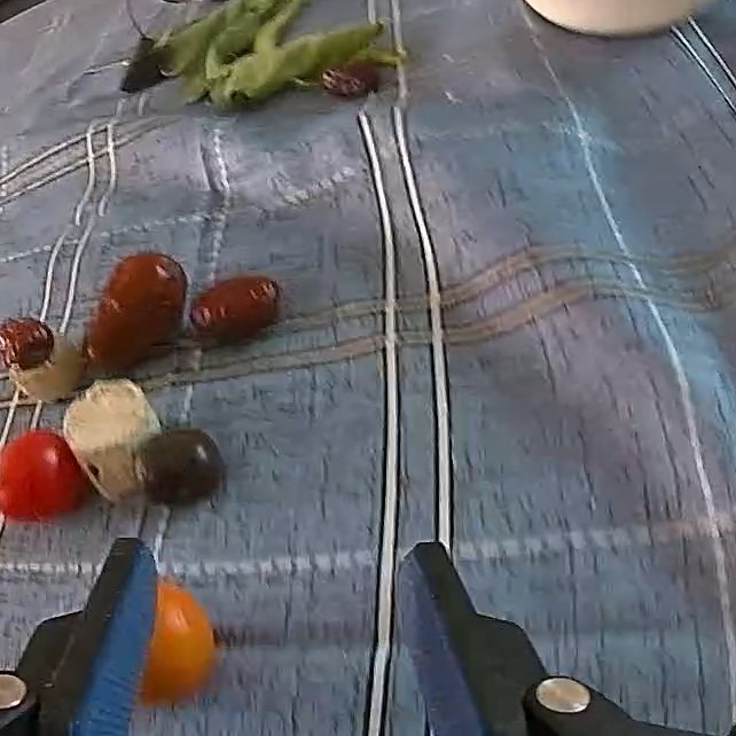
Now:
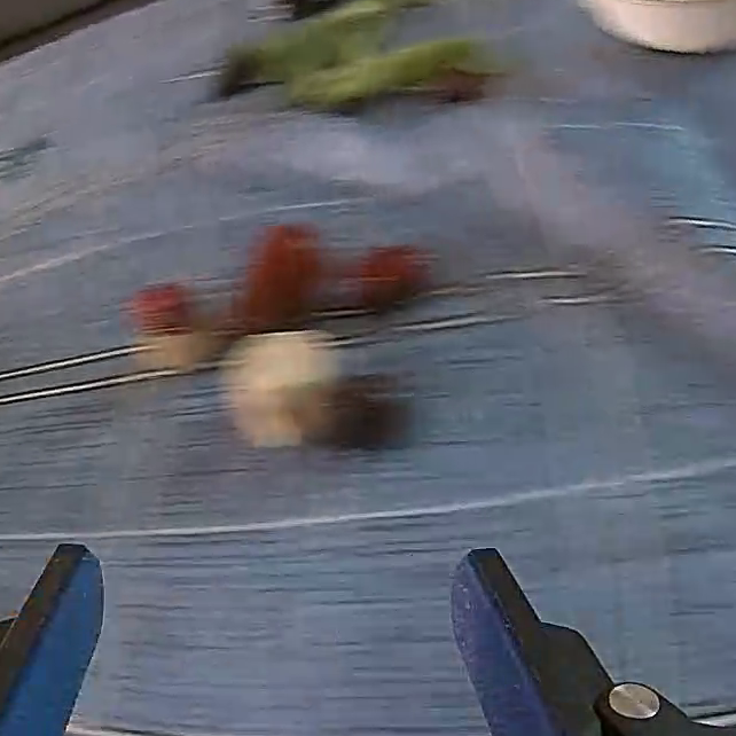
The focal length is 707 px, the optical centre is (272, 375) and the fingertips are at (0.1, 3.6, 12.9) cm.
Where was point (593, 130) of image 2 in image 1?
[486, 135]
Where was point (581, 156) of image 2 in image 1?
[467, 166]
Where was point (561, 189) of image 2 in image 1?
[437, 206]
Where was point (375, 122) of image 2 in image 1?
[264, 122]
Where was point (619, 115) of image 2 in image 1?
[520, 115]
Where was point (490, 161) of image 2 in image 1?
[369, 170]
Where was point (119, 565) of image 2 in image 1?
out of view
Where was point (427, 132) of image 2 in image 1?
[312, 135]
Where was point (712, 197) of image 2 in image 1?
[604, 218]
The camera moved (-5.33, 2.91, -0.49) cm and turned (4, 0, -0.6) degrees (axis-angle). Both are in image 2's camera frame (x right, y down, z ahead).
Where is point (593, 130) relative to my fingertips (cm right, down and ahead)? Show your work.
In image 1: (486, 135)
Lens distortion: too large to triangulate
Depth ~ 25.6 cm
Right of the camera ~ 13.2 cm
Down from the camera ~ -10.1 cm
Offset = (right, down, depth) - fingertips = (13.2, -10.1, 25.6) - (0.1, 3.6, 12.9) = (13.1, -13.7, 12.7) cm
Is that point where the fingertips would close? no
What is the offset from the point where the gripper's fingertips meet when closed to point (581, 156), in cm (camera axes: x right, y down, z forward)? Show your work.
In image 1: (467, 166)
Lens distortion: too large to triangulate
Depth ~ 24.6 cm
Right of the camera ~ 12.0 cm
Down from the camera ~ -8.5 cm
Offset = (right, down, depth) - fingertips = (12.0, -8.5, 24.6) - (0.1, 3.6, 12.9) = (11.9, -12.1, 11.7) cm
Is that point where the fingertips would close? no
